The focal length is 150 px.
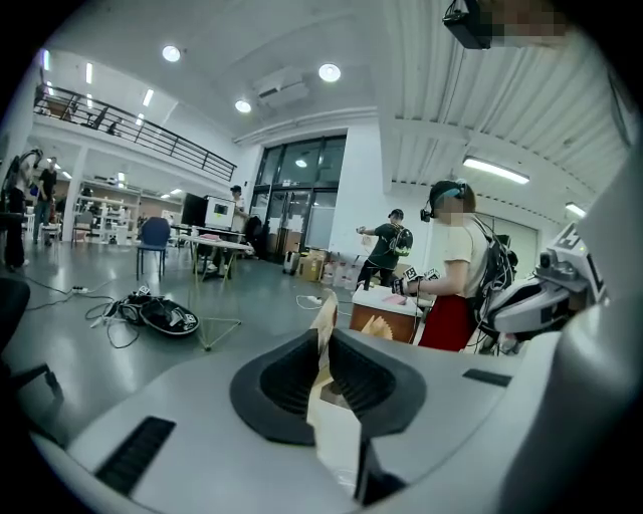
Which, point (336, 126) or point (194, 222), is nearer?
point (194, 222)

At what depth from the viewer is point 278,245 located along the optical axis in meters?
4.658

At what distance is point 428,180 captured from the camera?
2.746 metres

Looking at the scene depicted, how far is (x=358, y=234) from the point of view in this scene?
3.616 metres

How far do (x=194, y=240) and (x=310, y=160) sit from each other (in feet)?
15.571

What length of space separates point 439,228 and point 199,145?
305.46 inches

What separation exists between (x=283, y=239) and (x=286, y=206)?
1.079 metres

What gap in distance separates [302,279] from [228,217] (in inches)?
75.85

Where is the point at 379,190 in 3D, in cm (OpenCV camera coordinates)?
(133.4, -158.5, 345.0)

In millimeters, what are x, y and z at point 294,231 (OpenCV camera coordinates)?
(-911, -703, 4510)

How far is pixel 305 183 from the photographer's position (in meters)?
4.379

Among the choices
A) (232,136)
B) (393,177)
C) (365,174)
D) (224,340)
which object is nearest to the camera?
(224,340)

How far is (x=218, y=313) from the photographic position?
1173mm

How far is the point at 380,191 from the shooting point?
3.441m

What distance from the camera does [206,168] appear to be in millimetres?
4155

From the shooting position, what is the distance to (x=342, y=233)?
3.753 meters

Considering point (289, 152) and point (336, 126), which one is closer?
point (336, 126)
